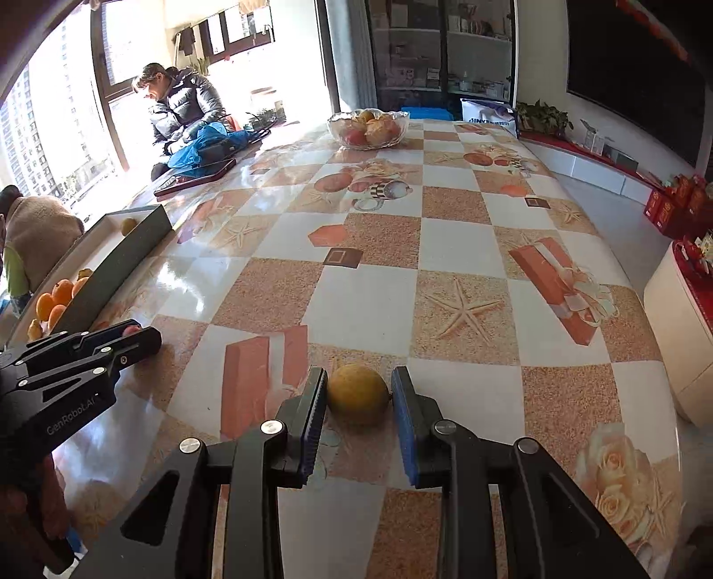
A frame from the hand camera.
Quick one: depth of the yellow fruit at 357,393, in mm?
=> roughly 104 millimeters
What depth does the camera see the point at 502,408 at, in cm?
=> roughly 11.2 centimeters
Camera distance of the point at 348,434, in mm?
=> roughly 114 millimeters
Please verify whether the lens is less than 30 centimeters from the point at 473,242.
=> yes
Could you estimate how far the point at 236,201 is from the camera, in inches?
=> roughly 11.0 inches
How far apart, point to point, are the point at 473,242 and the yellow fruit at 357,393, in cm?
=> roughly 14.9 centimeters
